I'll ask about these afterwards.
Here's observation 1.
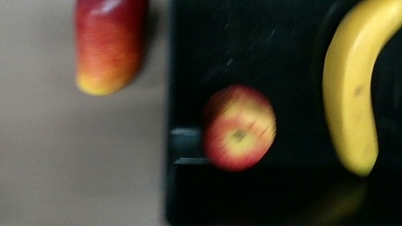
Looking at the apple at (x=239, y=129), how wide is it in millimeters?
~64 millimetres
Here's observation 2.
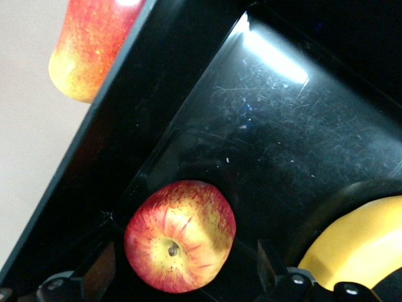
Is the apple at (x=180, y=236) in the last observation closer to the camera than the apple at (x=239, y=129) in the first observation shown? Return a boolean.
True
